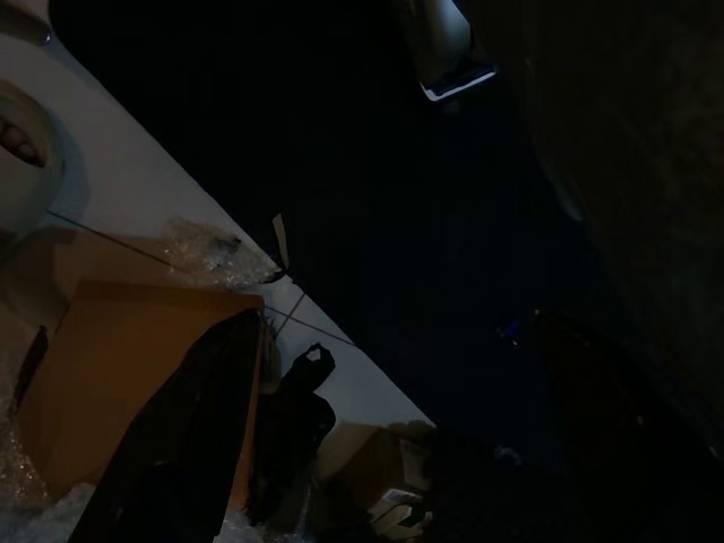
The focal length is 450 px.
I'm checking: pixel (691, 106) further than 11 inches from the camera? (Y/N)
N

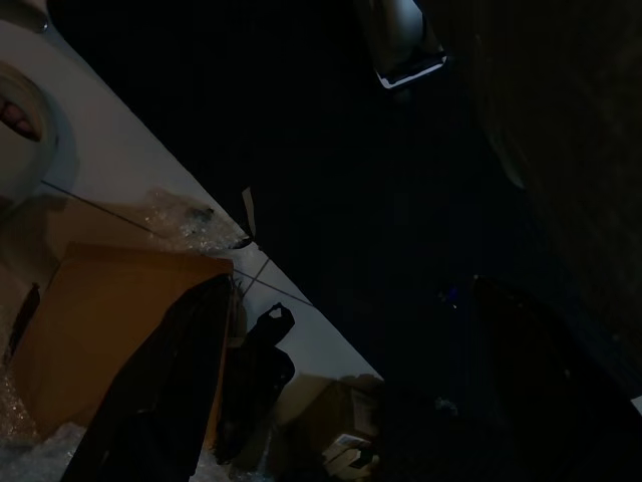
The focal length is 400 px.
I'm checking: pixel (272, 319) further than 70 inches from the camera? (Y/N)
N

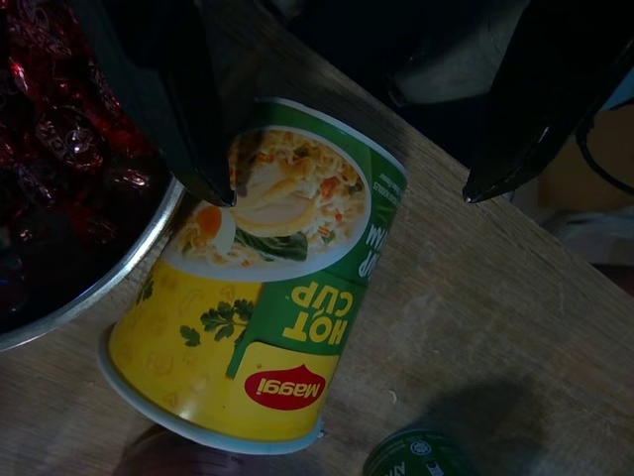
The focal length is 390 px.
I'm checking: pixel (274, 224) further than 9 inches from the camera? (Y/N)
N

